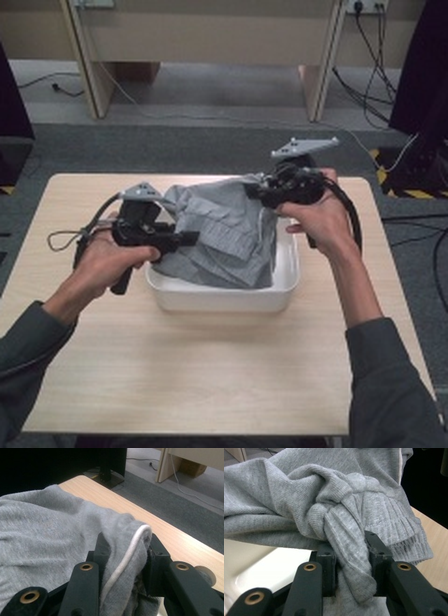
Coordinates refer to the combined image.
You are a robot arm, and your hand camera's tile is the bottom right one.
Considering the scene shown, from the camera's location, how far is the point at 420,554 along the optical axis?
0.352 feet

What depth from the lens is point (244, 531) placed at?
0.310ft

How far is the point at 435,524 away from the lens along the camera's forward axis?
1.495 feet

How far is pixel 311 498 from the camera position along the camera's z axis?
93 mm

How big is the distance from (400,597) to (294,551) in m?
0.273

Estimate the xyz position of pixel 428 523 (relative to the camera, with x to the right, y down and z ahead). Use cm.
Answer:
(27.6, -2.4, 45.1)

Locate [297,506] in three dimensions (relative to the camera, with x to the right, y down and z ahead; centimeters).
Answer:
(-2.3, -1.5, 8.9)

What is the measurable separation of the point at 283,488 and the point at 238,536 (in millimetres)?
46

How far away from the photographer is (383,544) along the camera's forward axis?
0.280 feet

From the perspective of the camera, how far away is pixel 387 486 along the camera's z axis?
0.457ft

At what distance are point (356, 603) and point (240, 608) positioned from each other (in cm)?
5.3

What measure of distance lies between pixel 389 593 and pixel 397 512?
65 millimetres

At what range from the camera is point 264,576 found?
268 millimetres

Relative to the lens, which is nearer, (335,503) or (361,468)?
(335,503)

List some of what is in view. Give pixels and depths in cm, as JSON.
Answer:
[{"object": "sweatshirt", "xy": [344, 549], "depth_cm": 8.2}]

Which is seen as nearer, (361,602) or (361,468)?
(361,602)

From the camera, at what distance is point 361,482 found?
110mm

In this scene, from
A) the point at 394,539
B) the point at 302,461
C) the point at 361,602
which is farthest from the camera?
the point at 302,461
